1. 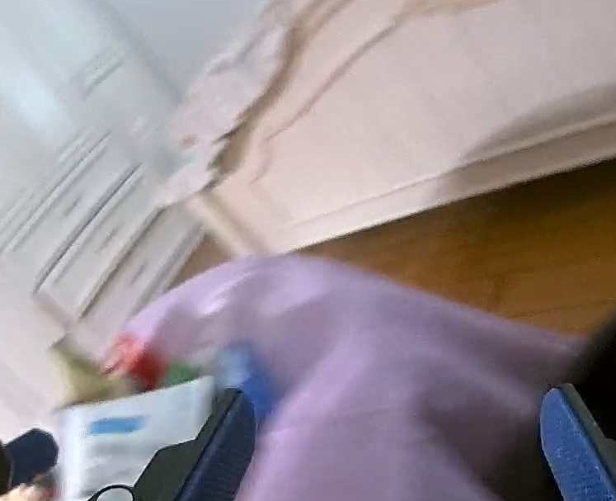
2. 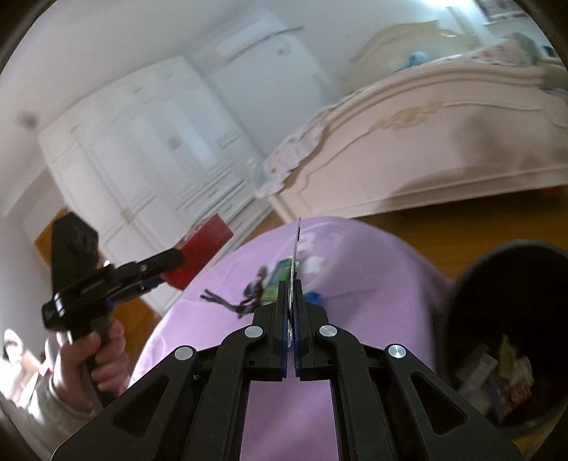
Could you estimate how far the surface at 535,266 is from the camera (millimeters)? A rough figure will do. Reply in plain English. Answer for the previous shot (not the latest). 969 mm.
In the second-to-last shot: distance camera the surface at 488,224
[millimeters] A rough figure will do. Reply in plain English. Looks like 1171 mm.
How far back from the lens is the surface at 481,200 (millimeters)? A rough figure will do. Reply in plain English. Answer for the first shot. The camera is 1270 mm from the surface at 481,200.
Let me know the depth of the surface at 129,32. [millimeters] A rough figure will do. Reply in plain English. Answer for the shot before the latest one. The surface at 129,32 sits about 2595 mm away.
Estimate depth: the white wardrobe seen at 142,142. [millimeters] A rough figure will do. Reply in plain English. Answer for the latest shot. I'd estimate 1805 mm.
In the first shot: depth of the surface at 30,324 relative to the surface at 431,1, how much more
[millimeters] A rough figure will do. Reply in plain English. It's 1220 mm farther away.
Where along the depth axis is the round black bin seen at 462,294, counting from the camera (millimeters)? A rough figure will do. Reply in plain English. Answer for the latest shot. Approximately 233 mm.
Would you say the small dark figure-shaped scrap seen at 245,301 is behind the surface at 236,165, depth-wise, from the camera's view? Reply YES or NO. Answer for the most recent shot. NO
